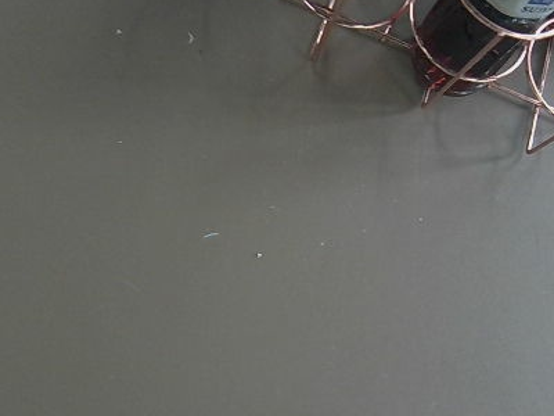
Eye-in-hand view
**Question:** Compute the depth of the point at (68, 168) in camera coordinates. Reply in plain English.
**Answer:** It's roughly 407 millimeters from the lens.

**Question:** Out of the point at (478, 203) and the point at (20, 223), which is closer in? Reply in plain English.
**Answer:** That would be the point at (20, 223).

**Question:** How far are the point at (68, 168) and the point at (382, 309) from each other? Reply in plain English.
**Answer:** It comes to 218 millimeters.

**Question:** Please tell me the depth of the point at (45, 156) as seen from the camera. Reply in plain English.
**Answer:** It's roughly 406 millimeters from the lens.

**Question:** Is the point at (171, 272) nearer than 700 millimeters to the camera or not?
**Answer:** yep

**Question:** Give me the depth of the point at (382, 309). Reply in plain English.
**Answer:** Maybe 422 millimeters.

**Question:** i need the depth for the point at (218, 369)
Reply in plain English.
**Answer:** Roughly 394 millimeters from the viewpoint.

